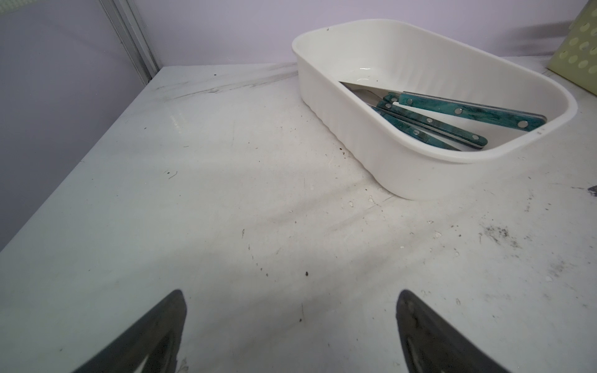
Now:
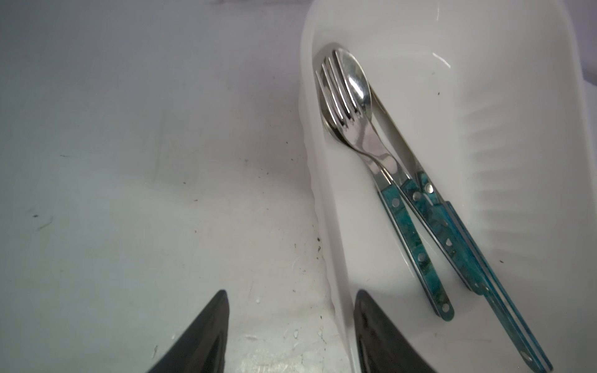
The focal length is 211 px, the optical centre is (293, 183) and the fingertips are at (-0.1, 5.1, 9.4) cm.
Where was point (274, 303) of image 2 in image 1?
[326, 188]
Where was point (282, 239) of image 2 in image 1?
[317, 153]
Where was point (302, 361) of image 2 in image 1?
[366, 222]
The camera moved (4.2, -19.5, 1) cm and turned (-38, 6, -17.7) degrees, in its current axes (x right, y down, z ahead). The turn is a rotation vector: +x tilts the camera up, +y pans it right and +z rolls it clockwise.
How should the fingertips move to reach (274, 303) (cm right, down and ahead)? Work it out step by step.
In image 1: (326, 188)
Lens distortion: small
With the camera's turn undone = (326, 188) rotated by (38, -6, 17.7) degrees = (330, 40)
Parallax in y = 40 − 303 = -263 px
Pixels from centre = 40 − 183 = -143 px
Depth = (focal length × move down − pixels from centre × move ahead) / parallax = (211 × (-19.5) − (-143) × 1) / (-263) = (-4114.5 − (-143)) / (-263) = -3971.5 / (-263) = 15.1 cm
Right of the camera ≈ -1.3 cm
Down from the camera ≈ 8.1 cm
Offset = (right, down, depth) − fingertips = (-1.3, 8.1, 15.1) − (-0.1, 5.1, 9.4) = (-1.2, 3.0, 5.7) cm
Is that point where the fingertips would close? no
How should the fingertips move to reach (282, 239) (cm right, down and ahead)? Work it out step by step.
In image 1: (317, 153)
Lens distortion: small
With the camera's turn undone = (317, 153) rotated by (38, -6, 17.7) degrees = (338, -21)
Parallax in y = -21 − 239 = -260 px
Pixels from centre = -21 − 183 = -204 px
Depth = (focal length × move down − pixels from centre × move ahead) / parallax = (211 × (-19.5) − (-204) × 1) / (-260) = (-4114.5 − (-204)) / (-260) = -3910.5 / (-260) = 15.0 cm
Right of the camera ≈ -0.7 cm
Down from the camera ≈ 3.7 cm
Offset = (right, down, depth) − fingertips = (-0.7, 3.7, 15.0) − (-0.1, 5.1, 9.4) = (-0.6, -1.4, 5.6) cm
Is that point where the fingertips would close? no
